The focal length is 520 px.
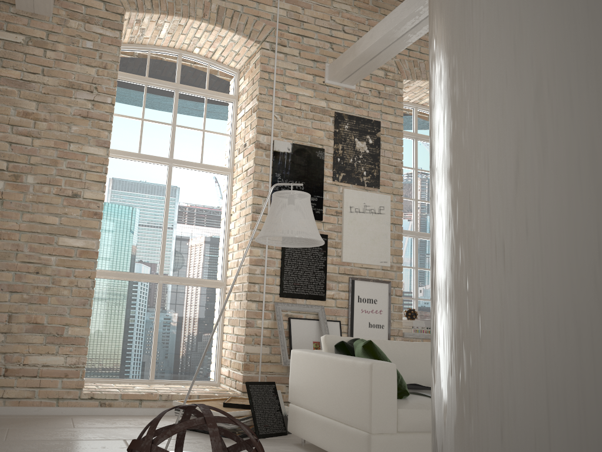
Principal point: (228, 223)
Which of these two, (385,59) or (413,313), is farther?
(413,313)

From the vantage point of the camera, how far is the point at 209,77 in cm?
604

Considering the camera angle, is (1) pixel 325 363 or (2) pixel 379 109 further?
(2) pixel 379 109

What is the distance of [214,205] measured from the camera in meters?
5.82

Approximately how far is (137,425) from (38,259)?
1.61m

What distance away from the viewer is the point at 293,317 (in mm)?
5179

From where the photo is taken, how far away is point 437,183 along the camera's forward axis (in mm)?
200

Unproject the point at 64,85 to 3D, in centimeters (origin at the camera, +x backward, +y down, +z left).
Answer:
(-478, -125, 149)

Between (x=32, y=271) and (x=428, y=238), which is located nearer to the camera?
(x=32, y=271)

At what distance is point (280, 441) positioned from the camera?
3868mm

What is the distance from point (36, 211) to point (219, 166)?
7.03 ft

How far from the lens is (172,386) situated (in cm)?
516

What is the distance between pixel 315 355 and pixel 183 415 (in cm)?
175

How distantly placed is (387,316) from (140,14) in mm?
3981

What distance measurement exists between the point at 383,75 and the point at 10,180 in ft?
13.6

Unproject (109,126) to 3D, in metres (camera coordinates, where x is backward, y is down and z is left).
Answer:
(-4.86, -0.89, 1.10)

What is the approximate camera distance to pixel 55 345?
442cm

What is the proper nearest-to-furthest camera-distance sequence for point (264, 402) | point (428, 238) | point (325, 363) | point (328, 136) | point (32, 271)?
1. point (325, 363)
2. point (264, 402)
3. point (32, 271)
4. point (328, 136)
5. point (428, 238)

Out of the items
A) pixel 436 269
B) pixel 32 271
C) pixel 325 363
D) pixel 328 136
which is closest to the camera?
pixel 436 269

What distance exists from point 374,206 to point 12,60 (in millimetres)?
3854

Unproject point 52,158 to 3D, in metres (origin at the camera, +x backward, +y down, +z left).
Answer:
(-4.65, -0.58, 1.57)

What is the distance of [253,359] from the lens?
16.3 feet

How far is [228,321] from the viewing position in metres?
5.47
